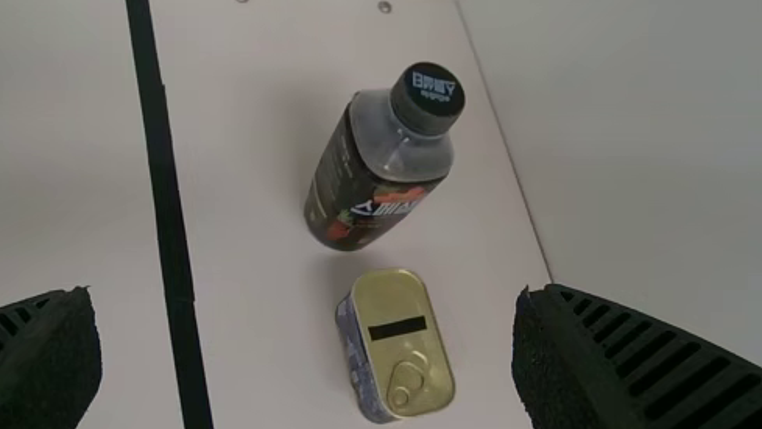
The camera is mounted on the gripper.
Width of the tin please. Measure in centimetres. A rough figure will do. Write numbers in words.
Seven centimetres
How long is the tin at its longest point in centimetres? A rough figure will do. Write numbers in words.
Ten centimetres
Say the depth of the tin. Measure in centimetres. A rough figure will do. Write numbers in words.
Forty-one centimetres
